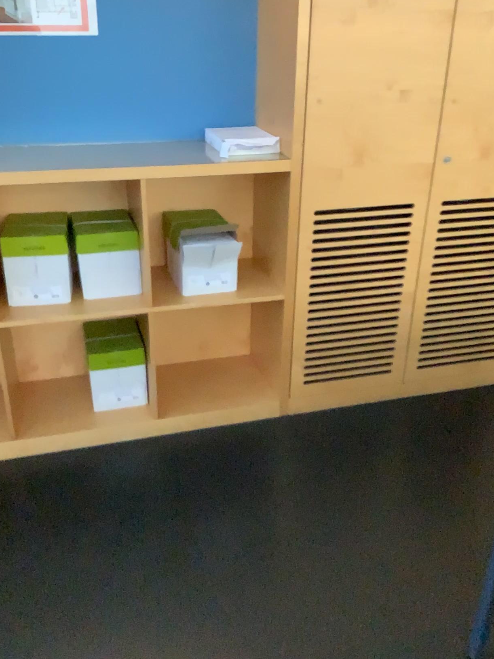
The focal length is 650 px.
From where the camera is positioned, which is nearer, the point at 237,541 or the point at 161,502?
the point at 237,541

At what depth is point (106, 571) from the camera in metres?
1.97

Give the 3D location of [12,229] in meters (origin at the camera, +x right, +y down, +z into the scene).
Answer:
(-0.84, -0.36, 2.31)

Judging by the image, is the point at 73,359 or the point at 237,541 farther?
the point at 73,359

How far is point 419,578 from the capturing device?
6.49 ft

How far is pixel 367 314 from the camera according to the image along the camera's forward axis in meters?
2.69

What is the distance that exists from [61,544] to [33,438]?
0.56 meters

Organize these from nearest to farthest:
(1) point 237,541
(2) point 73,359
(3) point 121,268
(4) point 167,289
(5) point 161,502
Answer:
(1) point 237,541 → (5) point 161,502 → (3) point 121,268 → (4) point 167,289 → (2) point 73,359

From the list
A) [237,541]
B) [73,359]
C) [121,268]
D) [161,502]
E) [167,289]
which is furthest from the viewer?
[73,359]

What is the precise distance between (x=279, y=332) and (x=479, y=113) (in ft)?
3.72

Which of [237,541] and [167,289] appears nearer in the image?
[237,541]

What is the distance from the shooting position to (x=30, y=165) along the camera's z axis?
7.40ft

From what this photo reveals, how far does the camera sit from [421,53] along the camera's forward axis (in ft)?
7.47

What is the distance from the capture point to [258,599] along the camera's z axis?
189cm

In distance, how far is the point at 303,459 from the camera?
249cm

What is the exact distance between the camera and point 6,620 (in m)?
1.81

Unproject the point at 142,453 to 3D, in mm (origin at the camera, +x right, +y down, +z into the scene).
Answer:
(-400, 478, 2503)

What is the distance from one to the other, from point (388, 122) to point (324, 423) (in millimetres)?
1208

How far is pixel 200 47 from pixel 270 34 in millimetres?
269

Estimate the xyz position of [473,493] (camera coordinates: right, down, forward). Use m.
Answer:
(0.81, 0.58, 2.33)

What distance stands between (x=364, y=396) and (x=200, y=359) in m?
0.76

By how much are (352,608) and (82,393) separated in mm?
1453

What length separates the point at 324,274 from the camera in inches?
101
